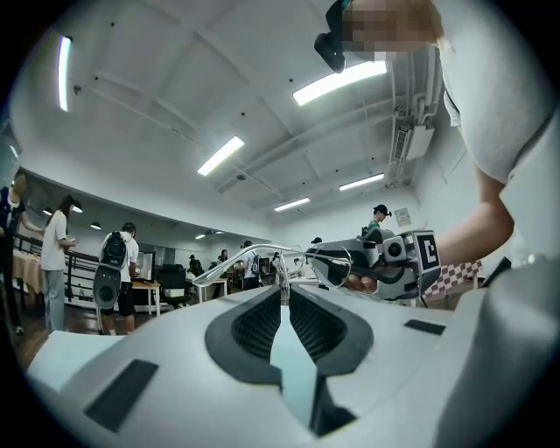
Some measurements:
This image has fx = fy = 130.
Checking: how far is the spot at pixel 228,171 from my camera right now? Give it in m.
Answer:
about 3.33 metres
Need depth of the spot at pixel 298,240 from the camera. Give it in m.
Answer:
about 5.15 metres
Tell me how far into the scene the spot at pixel 161,250 sits, measured from the camera. Give it in m.
Answer:
about 4.66 metres
How long would a straight line from the spot at pixel 219,203 to the spot at pixel 298,240 be? Give it in m.
Answer:
about 3.18 metres
At what distance from the camera does the spot at pixel 278,151 appear? Give it in m.
Answer:
about 2.89 metres
